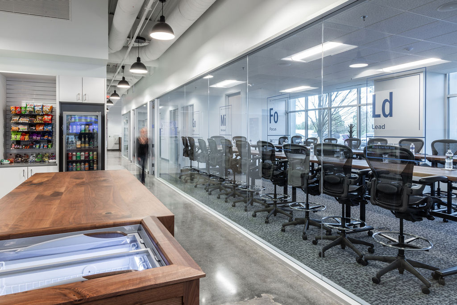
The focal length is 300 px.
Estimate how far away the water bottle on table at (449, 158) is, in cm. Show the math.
Opposite edges: (449, 149), (448, 170)
Physical size ~ 15.3 cm
Size in the image = sqrt((449 - 448)**2 + (170 - 149)**2) = 21 px
Distance from the camera = focal length * physical size / size in the image = 300 * 15.3 / 21 = 218.6 cm
